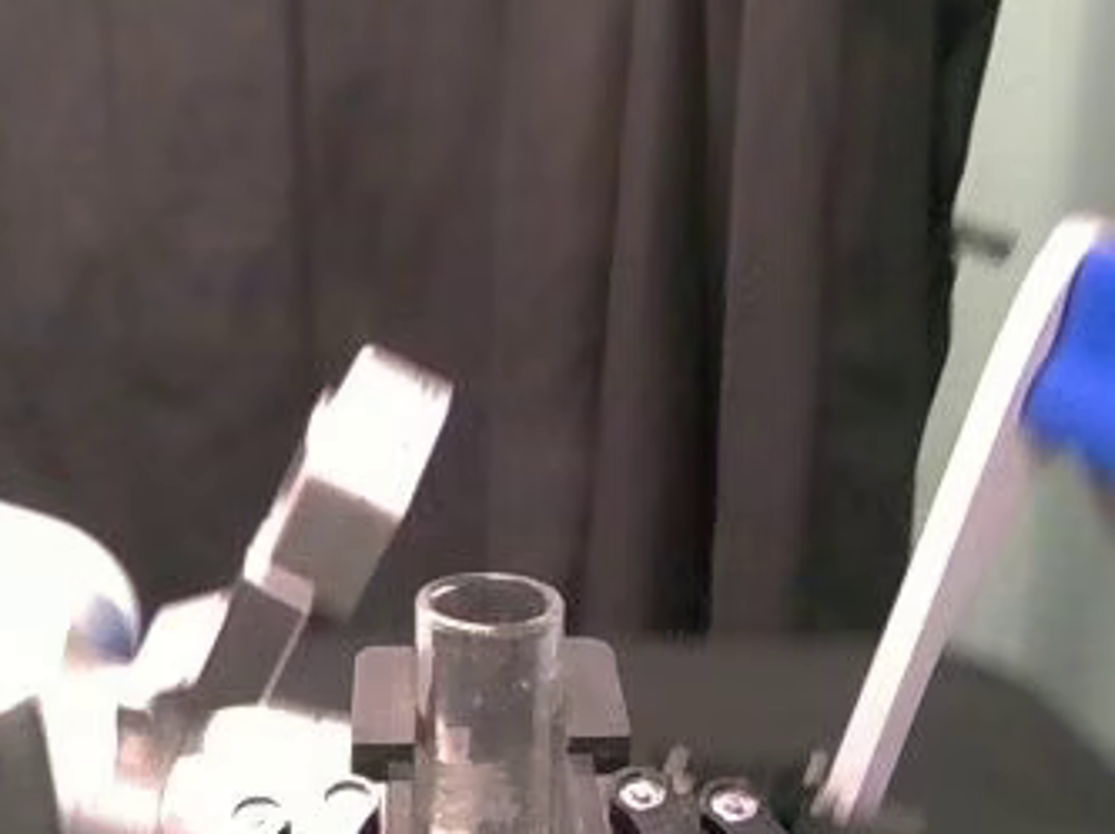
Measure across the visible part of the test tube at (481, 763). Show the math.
True size ≈ 1.6 cm
Edges: (416, 763), (557, 763)
Size in the image = 557 − 416 = 141 px
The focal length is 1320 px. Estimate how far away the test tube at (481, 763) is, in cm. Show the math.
Distance = focal length × true size / size in the image = 1320 × 1.6 / 141 = 15.0 cm
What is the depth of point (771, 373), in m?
0.86
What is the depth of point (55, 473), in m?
1.29
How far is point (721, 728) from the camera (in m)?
0.64
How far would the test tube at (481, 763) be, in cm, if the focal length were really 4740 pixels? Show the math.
Distance = focal length × true size / size in the image = 4740 × 1.6 / 141 = 53.8 cm
